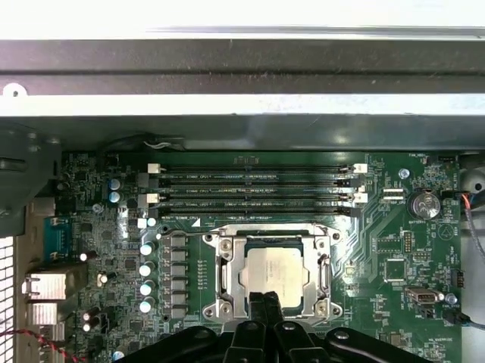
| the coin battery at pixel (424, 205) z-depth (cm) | 21.8 |
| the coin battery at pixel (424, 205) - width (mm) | 24 |
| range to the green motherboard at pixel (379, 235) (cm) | 22.3 |
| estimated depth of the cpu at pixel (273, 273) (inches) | 8.4 |
